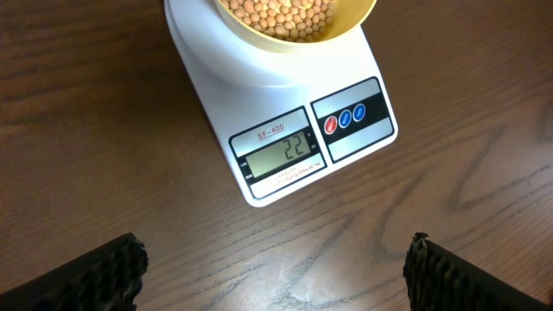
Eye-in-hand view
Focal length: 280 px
The side offset from the fingertips to the scale at pixel (298, 107) works out to 1.6cm right.
The lateral move that lines the hand up with the bowl at pixel (342, 24) is 4.3cm right.
